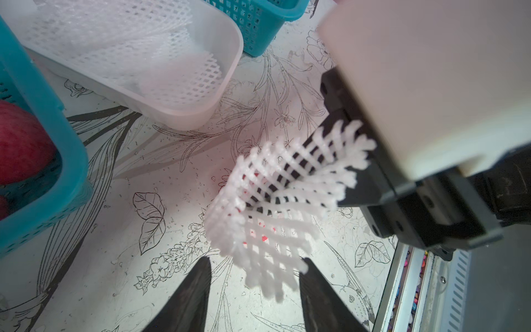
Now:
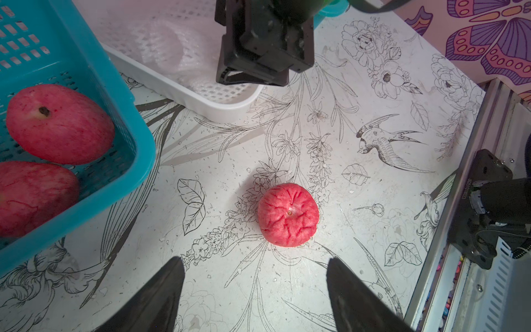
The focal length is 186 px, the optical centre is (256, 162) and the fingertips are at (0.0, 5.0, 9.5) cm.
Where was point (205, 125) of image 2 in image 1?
[164, 133]
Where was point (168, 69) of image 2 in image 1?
[114, 74]
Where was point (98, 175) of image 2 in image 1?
[35, 194]
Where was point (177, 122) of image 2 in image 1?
[133, 131]
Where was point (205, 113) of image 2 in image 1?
[163, 120]
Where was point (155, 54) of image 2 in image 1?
[98, 59]
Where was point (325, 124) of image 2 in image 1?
[292, 128]
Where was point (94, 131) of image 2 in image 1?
[24, 145]
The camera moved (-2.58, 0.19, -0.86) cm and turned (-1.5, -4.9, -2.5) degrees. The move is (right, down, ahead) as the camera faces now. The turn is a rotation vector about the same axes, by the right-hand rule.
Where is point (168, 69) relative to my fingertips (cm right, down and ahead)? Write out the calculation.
In image 1: (114, 74)
Lens distortion: small
Without the rotation = (114, 74) rotated by (1.5, 4.9, 2.5) degrees = (140, 68)
Disparity in x = 140 - 168 = -28 px
Pixels from centre = 140 - 256 = -116 px
Depth = (focal length * move right - pixels from centre * move ahead) / disparity = (186 * (-2.58) - (-116) * (-0.86)) / (-28) = (-479.88 - 99.76) / (-28) = -579.64 / (-28) = 20.7 cm
Right of the camera: about -9.8 cm
Down from the camera: about -9.8 cm
From the fingertips = (right, down, depth) - fingertips = (-9.8, -9.8, 20.7) - (0.0, 5.0, 9.5) = (-9.8, -14.8, 11.2) cm
If I closed now, would that point be between the fingertips? no
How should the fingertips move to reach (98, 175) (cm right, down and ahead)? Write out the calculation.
In image 1: (35, 194)
Lens distortion: small
Without the rotation = (35, 194) rotated by (1.5, 4.9, 2.5) degrees = (70, 178)
Disparity in x = 70 - 98 = -28 px
Pixels from centre = 70 - 256 = -186 px
Depth = (focal length * move right - pixels from centre * move ahead) / disparity = (186 * (-2.58) - (-186) * (-0.86)) / (-28) = (-479.88 - 159.96) / (-28) = -639.84 / (-28) = 22.9 cm
Right of the camera = (x - centre x) * depth / focal length = (98 - 256) * 22.9 / 186 = -19.5 cm
Down from the camera = (y - centre y) * depth / focal length = (175 - 162) * 22.9 / 186 = 1.6 cm
From the fingertips = (right, down, depth) - fingertips = (-19.5, 1.6, 22.9) - (0.0, 5.0, 9.5) = (-19.5, -3.4, 13.4) cm
If I closed now, would that point be between the fingertips? no
